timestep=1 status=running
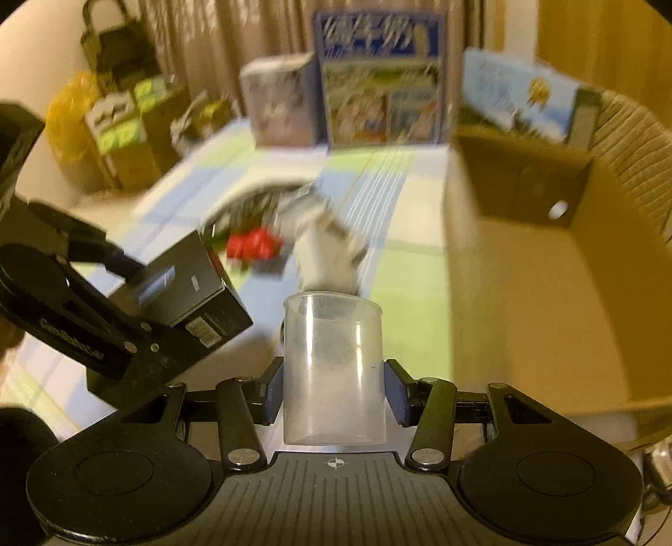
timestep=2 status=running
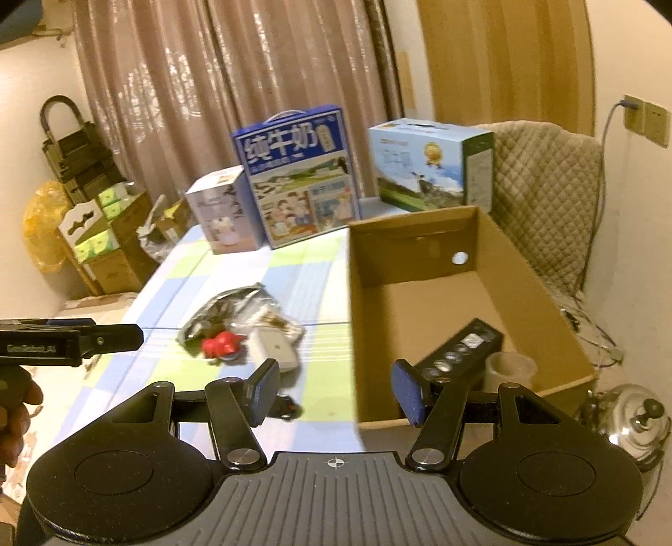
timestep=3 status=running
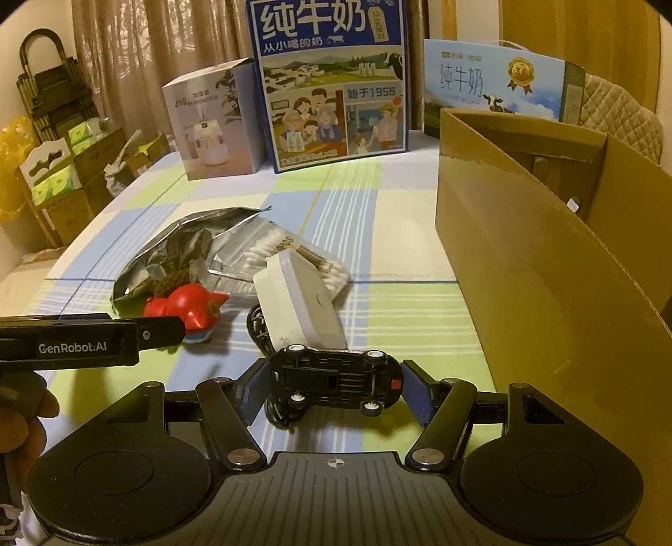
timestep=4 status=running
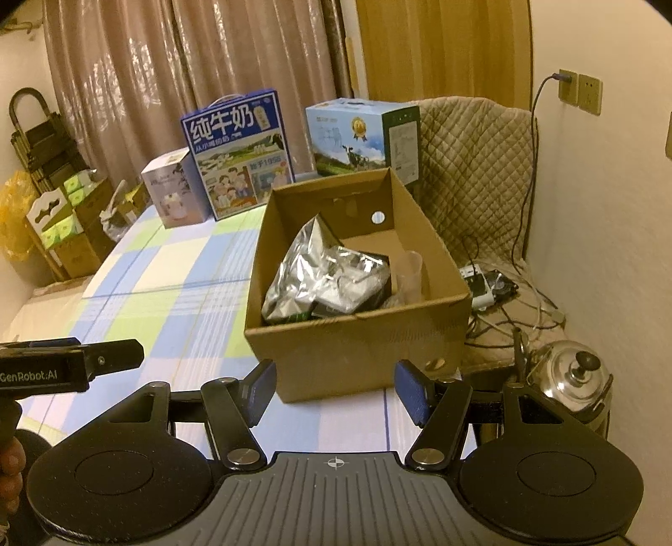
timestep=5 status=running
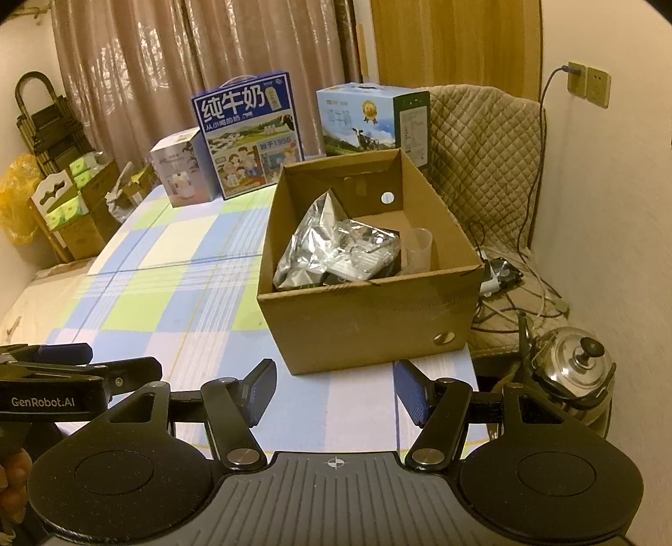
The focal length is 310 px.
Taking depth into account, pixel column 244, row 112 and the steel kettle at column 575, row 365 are 34.3 inches apart.
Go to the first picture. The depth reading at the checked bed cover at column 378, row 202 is 17.5 inches.
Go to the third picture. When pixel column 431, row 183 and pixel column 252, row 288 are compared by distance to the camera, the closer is pixel column 252, row 288.
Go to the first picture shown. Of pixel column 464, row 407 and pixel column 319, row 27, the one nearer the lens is pixel column 464, row 407.
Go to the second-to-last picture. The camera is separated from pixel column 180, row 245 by 27.5 inches.
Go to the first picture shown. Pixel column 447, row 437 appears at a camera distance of 2.5 inches.
